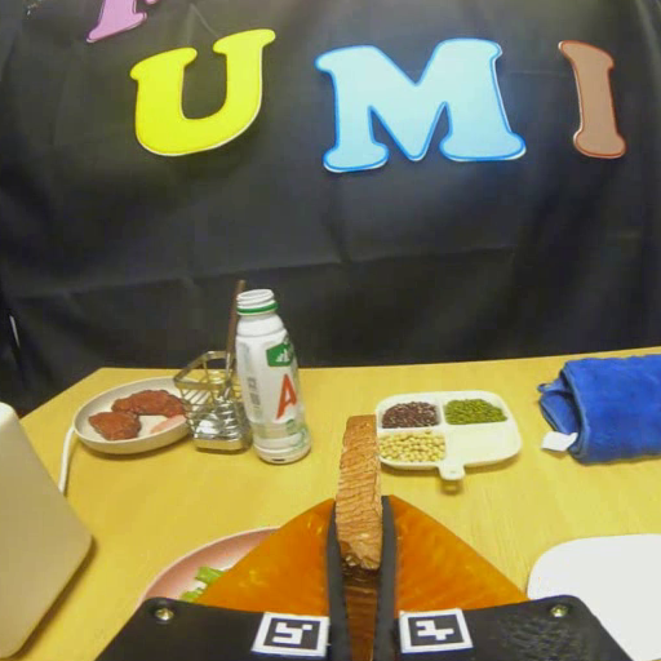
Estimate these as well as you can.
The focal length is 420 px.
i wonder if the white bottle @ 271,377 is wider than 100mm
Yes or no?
no
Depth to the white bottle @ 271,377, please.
approximately 39.3cm
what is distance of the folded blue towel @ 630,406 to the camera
approximately 36.0cm
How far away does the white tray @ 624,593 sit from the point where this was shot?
approximately 19.9cm
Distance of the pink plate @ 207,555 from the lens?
approximately 25.5cm
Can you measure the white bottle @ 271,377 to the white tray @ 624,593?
approximately 37.0cm
